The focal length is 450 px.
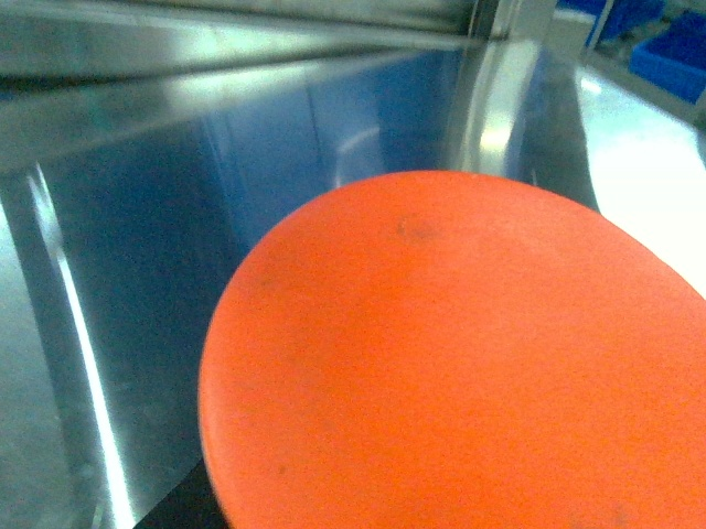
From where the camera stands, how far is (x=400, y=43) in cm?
42.3

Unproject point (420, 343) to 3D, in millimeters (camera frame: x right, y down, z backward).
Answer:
(9, 10, -68)

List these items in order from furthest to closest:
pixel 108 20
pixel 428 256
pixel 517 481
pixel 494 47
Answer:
pixel 494 47, pixel 108 20, pixel 428 256, pixel 517 481

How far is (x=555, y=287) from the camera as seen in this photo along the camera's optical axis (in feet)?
0.249

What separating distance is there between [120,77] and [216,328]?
336 millimetres

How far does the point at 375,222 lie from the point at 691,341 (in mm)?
55

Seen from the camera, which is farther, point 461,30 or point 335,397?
point 461,30

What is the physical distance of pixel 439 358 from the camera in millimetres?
66

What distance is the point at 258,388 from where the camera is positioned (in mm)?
63

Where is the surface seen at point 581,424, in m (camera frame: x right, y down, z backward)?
(0.030, 0.021, -0.060)

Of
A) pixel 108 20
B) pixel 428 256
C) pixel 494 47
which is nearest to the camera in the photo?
pixel 428 256

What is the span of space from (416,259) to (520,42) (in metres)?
0.479

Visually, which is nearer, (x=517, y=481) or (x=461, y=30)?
(x=517, y=481)

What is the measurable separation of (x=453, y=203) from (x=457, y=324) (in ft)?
0.093

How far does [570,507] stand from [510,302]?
31 mm

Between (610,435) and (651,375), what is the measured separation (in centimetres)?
1.3

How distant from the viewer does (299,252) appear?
78mm

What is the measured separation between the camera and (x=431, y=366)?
6.6 centimetres

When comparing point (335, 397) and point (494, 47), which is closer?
point (335, 397)

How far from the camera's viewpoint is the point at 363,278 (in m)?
0.075

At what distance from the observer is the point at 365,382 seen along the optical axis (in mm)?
63

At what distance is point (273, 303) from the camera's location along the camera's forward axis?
0.072 metres

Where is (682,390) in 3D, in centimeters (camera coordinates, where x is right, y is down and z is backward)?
(4.6, 1.7, -6.3)
